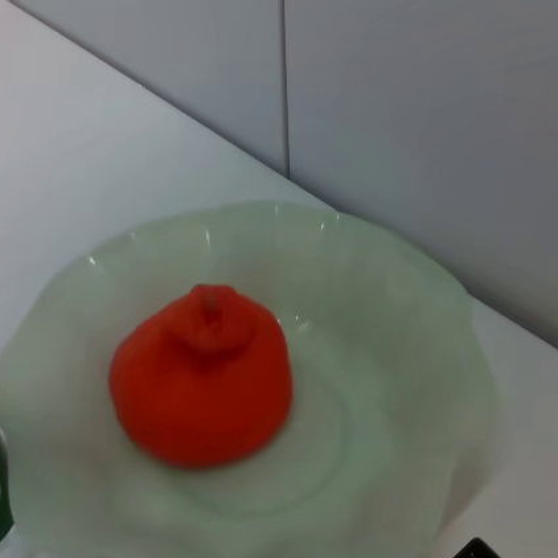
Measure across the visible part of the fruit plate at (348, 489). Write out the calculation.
Real size ≈ 20.2 cm
Edges: (11, 471), (476, 342)
Apparent size = sqrt((476 - 11)^2 + (471 - 342)^2) = 483 px
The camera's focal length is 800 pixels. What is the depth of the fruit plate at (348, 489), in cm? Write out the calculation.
Depth = focal length * real size / apparent size = 800 * 20.2 / 483 = 33.5 cm
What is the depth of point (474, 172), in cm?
41.0
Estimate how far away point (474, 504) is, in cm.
36.3
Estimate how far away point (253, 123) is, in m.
0.527
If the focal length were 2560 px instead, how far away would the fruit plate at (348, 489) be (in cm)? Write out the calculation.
Depth = focal length * real size / apparent size = 2560 * 20.2 / 483 = 107.1 cm
